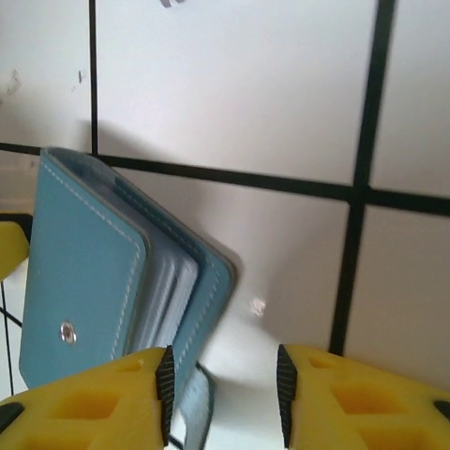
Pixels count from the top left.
Which object has less sideways clearance from the picture's right border, the dark strip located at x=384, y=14 or the wallet?
The dark strip
Of the two sideways gaps around the dark strip, is the gap to the left border the larger one?
Yes
